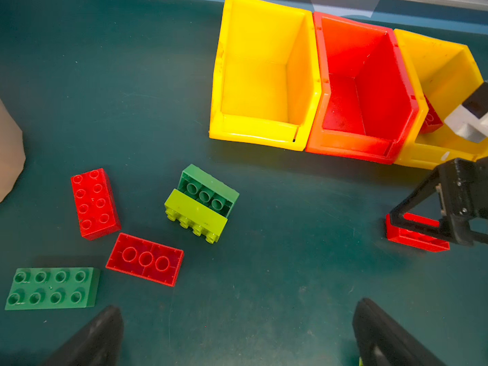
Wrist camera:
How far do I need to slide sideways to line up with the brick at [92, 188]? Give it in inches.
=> 6 in left, more or less.
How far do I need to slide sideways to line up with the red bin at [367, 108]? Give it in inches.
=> 8 in right, more or less.
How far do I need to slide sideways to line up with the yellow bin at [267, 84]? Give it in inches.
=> 2 in right, more or less.
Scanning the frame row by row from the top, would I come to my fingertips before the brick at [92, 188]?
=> Nope.
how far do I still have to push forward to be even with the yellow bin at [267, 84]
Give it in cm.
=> About 31 cm.
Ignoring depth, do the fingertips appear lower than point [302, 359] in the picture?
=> Nope.
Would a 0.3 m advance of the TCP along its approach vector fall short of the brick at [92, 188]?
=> Nope
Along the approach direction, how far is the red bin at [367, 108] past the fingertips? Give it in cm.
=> 28 cm from the fingertips.
